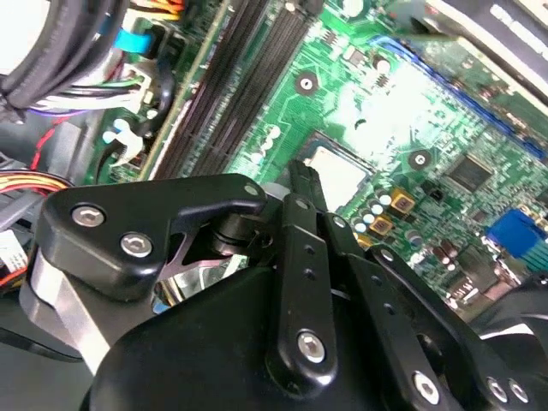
closer to viewer the spot at pixel 259,211 vs the spot at pixel 242,158	spot at pixel 259,211
the spot at pixel 534,312 depth estimate (centimeters)	15.6
depth to the spot at pixel 509,355 (centimeters)	16.1
extra camera distance the spot at pixel 98,132 compared to the spot at pixel 540,131 (centimeters)	6.9
range to the spot at pixel 312,203 (centimeters)	13.4
